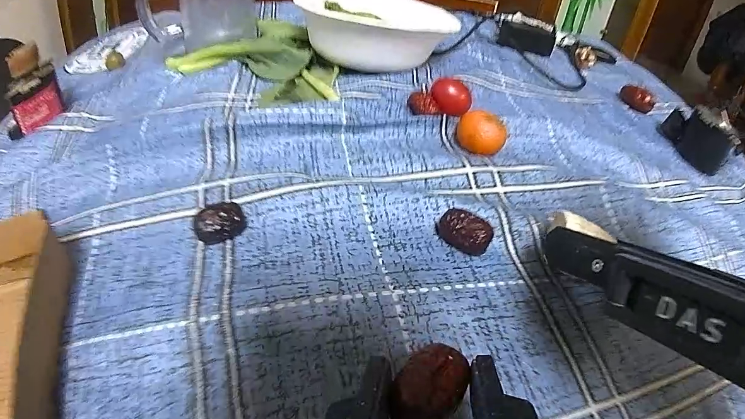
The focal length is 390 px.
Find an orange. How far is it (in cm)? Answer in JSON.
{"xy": [480, 132], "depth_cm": 23.6}
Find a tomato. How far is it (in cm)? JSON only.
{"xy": [451, 95], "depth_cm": 26.0}
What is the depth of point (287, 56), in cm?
27.8
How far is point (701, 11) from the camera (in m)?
2.916
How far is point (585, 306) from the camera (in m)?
0.183
